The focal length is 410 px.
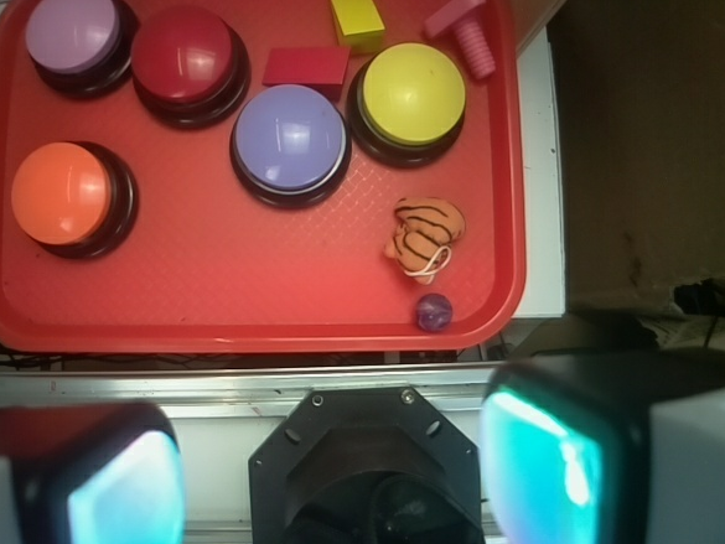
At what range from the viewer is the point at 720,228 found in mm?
257

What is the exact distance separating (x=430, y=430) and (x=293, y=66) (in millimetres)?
277

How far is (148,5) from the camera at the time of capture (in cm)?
30.3

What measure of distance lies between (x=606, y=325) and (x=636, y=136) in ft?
0.52

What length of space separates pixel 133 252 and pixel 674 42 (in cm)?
41.1

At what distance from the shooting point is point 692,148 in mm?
271

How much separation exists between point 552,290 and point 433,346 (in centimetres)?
10.7

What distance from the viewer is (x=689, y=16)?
0.25 m

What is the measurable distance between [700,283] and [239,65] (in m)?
0.36

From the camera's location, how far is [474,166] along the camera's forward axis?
0.32 meters

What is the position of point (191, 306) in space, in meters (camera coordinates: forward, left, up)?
(0.292, 0.126, -0.025)

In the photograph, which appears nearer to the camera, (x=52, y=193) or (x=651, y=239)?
(x=52, y=193)

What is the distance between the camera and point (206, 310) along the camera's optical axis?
29.3cm

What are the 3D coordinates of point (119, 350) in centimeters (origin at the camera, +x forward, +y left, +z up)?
(27.5, 17.3, -5.6)

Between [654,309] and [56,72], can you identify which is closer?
[56,72]

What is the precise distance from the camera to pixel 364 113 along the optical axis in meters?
0.28

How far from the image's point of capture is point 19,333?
267mm

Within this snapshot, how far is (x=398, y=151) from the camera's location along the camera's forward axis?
294mm

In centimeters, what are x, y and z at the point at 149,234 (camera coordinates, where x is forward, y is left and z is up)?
(29.2, 15.8, 2.8)

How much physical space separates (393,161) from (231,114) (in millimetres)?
128

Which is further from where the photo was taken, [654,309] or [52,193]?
[654,309]
